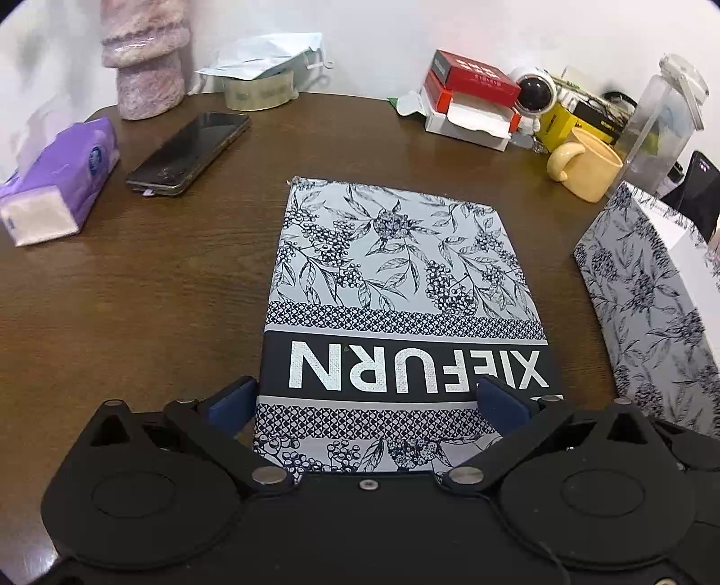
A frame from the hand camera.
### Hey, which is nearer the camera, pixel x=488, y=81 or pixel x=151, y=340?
Pixel x=151, y=340

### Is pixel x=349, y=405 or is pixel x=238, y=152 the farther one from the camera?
Pixel x=238, y=152

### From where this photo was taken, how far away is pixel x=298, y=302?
0.158 m

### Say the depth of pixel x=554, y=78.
0.383 m

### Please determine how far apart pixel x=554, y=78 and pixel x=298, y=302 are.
0.524 m

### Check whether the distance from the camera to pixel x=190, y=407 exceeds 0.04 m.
Yep

